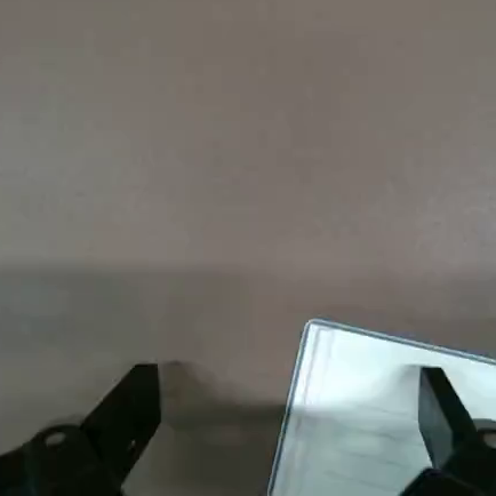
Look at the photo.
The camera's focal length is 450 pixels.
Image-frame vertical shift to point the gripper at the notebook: down
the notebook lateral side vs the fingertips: right
